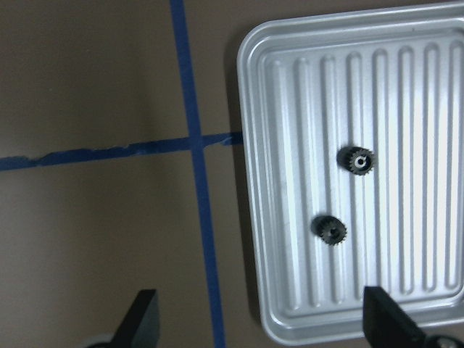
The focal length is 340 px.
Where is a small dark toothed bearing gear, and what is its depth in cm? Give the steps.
Pixel: (330, 228)
Edges: (321, 220), (342, 241)
Span in pixels = √((342 − 321)² + (241 − 220)²) = 30 px
Actual span ≈ 2.3 cm
Depth = focal length × actual span ÷ span in pixels = 340 × 2.3 ÷ 30 = 26.1 cm
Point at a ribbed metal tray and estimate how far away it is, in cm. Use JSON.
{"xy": [366, 79], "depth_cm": 26.0}
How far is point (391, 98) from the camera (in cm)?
26.4
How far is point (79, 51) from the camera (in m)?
0.249
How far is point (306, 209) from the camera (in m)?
0.278
